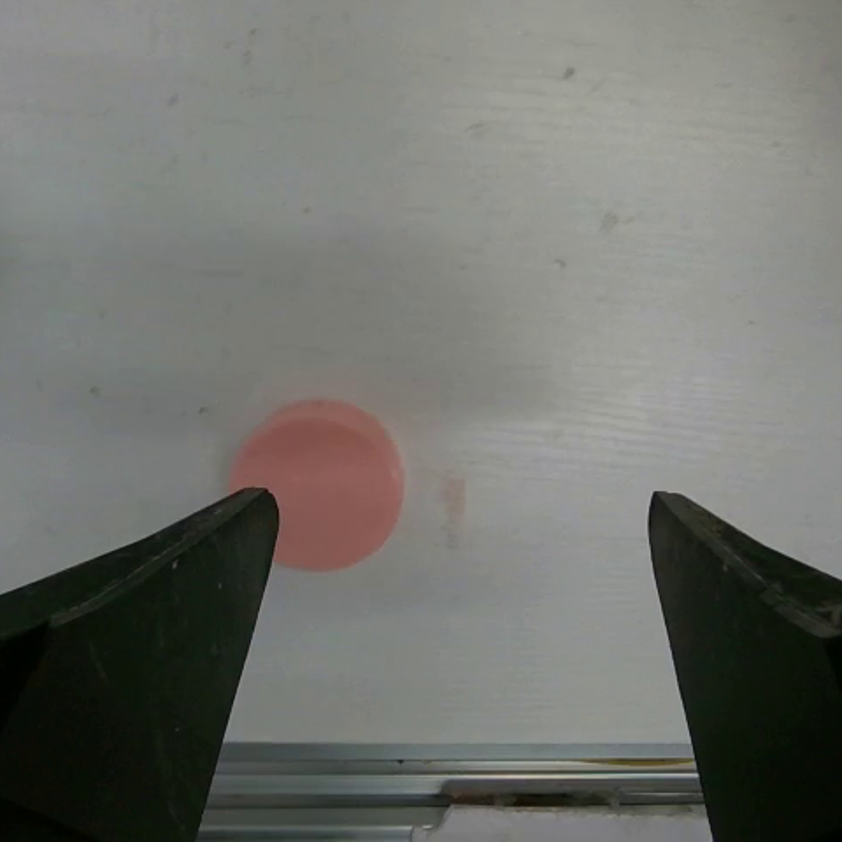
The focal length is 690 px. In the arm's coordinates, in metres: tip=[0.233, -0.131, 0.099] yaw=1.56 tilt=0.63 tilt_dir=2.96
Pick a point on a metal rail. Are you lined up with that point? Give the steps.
Metal rail: pixel (462, 772)
Where the gripper would land if it went straight down: (437, 411)
Error right in the image ≈ 0.009 m
Error up in the image ≈ -0.156 m
Image right, in the arm's axes = (cos(yaw), sin(yaw)) = (cos(1.56), sin(1.56)) = (0.011, 1.000)
Image up, in the arm's axes = (-sin(yaw), cos(yaw)) = (-1.000, 0.011)
Move = error right × image right + error up × image up = 0.009 × (0.011, 1.000) + (-0.156) × (-1.000, 0.011) = (0.156, 0.007) m
New position = tip + move = (0.233, -0.131) + (0.156, 0.007) = (0.389, -0.124) m
Distance to move = √(0.156² + 0.007²) = 0.156 m
Lined up (within 0.02 m)? 0.156 ≥ 0.02, so no
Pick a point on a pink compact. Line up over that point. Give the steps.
Pink compact: pixel (316, 483)
Where the gripper would land if it went straight down: (437, 411)
Error right in the image ≈ -0.039 m
Error up in the image ≈ -0.018 m
Image right, in the arm's axes = (cos(yaw), sin(yaw)) = (cos(1.56), sin(1.56)) = (0.011, 1.000)
Image up, in the arm's axes = (-sin(yaw), cos(yaw)) = (-1.000, 0.011)
Move = error right × image right + error up × image up = -0.039 × (0.011, 1.000) + (-0.018) × (-1.000, 0.011) = (0.018, -0.039) m
New position = tip + move = (0.233, -0.131) + (0.018, -0.039) = (0.251, -0.170) m
Distance to move = √(0.018² + (-0.039)²) = 0.043 m
Lined up before the move (within 0.02 m)? 0.043 ≥ 0.02, so no
